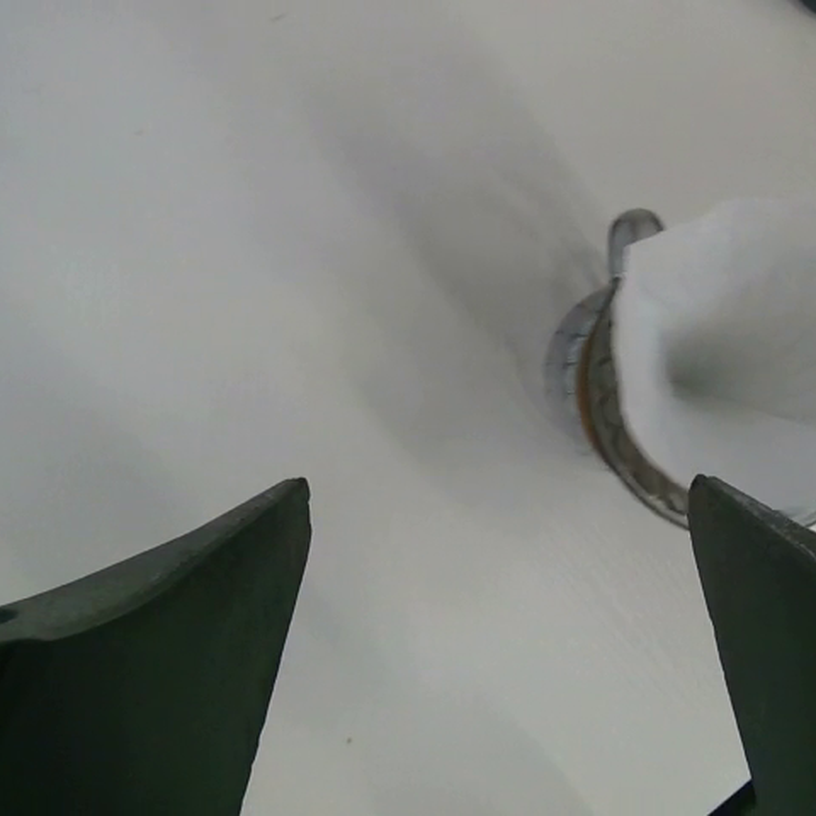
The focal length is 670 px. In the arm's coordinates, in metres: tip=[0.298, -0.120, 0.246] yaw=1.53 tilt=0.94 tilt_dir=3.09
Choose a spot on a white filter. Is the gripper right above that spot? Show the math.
White filter: at (789, 361)
Where the gripper would land: (498, 469)
Gap right in the image ~ 0.110 m
Gap up in the image ~ 0.043 m
Image right, in the arm's axes = (cos(yaw), sin(yaw)) = (cos(1.53), sin(1.53)) = (0.041, 0.999)
Image up, in the arm's axes = (-sin(yaw), cos(yaw)) = (-0.999, 0.041)
Move = gap right * image right + gap up * image up = 0.110 * (0.041, 0.999) + 0.043 * (-0.999, 0.041) = (-0.038, 0.112) m
Goal = tip + move = (0.298, -0.120) + (-0.038, 0.112) = (0.260, -0.008) m
Distance to move = sqrt((-0.038)**2 + 0.112**2) = 0.118 m
Lined up (within 0.02 m)? 0.118 >= 0.02, so no
